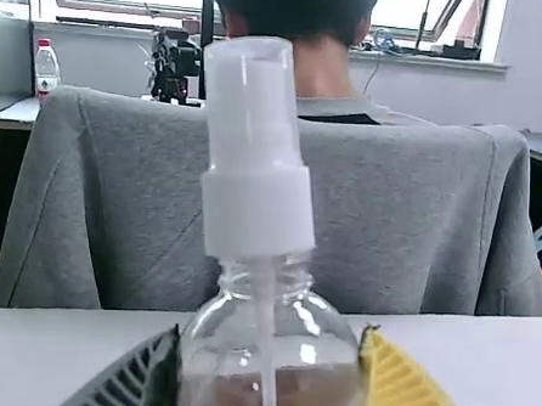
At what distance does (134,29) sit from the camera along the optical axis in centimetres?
250.6

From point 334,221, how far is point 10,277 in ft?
1.099

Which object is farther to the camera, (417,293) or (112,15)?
(112,15)

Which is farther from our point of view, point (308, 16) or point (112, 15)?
point (112, 15)

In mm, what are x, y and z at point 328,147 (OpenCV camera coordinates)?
(55, -53, 530)

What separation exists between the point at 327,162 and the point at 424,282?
0.576 feet

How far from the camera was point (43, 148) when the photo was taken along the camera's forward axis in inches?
19.87

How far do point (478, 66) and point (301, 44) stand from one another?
2.390m

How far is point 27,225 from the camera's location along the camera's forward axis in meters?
0.525

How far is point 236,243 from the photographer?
0.109 metres

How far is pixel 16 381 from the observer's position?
1.314ft

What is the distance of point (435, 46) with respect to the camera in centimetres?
277.5

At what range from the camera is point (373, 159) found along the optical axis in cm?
53.9

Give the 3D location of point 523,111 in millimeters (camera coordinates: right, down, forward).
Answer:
(1249, -453, 2831)

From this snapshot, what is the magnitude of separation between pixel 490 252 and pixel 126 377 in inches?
22.66

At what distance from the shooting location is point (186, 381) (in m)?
0.111

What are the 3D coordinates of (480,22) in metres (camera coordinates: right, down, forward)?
(1.010, -0.870, 2.766)

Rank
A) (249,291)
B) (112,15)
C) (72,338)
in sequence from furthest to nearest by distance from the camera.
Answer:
(112,15), (72,338), (249,291)

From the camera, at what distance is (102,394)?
0.089 m

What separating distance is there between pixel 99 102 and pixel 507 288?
467 mm

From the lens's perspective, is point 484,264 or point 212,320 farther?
point 484,264

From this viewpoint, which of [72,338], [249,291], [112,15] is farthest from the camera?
[112,15]

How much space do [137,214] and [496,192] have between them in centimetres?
36.0
